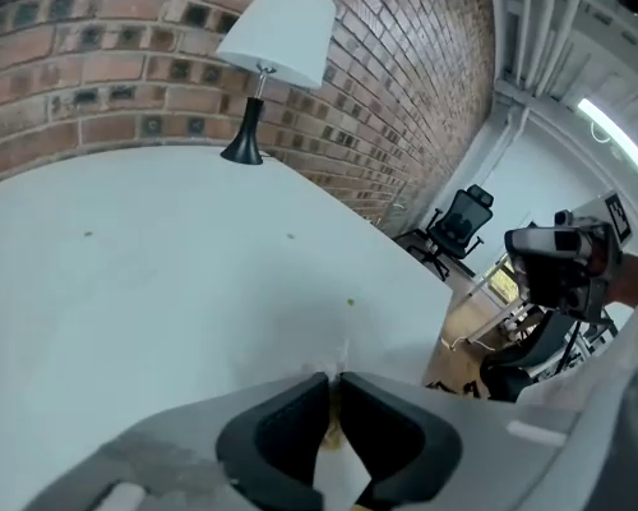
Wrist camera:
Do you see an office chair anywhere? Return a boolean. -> True
